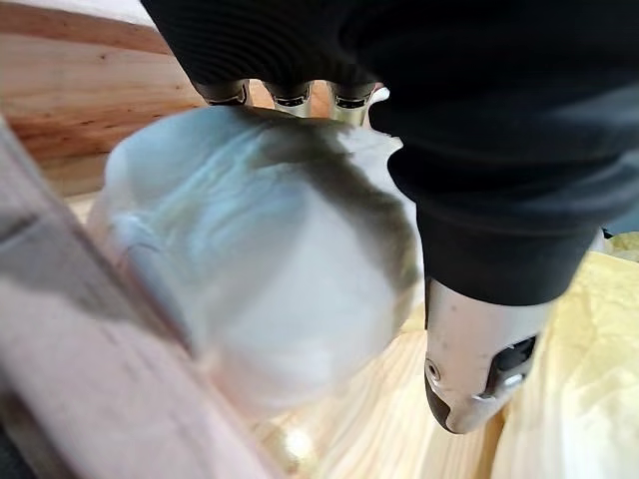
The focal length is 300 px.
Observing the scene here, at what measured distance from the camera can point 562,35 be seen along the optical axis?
0.04 metres

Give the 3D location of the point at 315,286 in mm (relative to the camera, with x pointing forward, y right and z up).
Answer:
(94, -4, -12)

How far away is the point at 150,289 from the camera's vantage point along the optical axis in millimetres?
85

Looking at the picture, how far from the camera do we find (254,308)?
0.09 meters

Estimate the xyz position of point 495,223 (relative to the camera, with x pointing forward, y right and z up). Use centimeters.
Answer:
(5.9, 3.3, 0.5)

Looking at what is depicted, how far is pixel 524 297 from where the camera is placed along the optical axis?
73 millimetres

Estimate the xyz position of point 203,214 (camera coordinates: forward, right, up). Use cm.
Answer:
(9.1, -3.8, 1.0)

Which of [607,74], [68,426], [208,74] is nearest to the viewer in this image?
[607,74]

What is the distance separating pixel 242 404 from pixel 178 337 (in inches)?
1.25

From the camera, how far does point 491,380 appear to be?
9.2cm

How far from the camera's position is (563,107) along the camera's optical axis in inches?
1.77

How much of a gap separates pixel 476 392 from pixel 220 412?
0.08m

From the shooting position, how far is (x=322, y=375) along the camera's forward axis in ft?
0.32

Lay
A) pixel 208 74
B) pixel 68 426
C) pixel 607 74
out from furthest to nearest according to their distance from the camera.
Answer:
pixel 208 74 → pixel 68 426 → pixel 607 74

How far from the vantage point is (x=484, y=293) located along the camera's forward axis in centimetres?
7.5

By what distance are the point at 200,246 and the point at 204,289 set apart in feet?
0.04

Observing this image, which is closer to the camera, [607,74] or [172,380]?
[607,74]

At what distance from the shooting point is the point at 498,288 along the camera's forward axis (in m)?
0.07

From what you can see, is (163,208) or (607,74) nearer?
(607,74)

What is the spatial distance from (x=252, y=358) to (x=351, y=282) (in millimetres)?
38

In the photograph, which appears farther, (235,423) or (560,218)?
(235,423)

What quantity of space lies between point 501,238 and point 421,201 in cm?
1.9
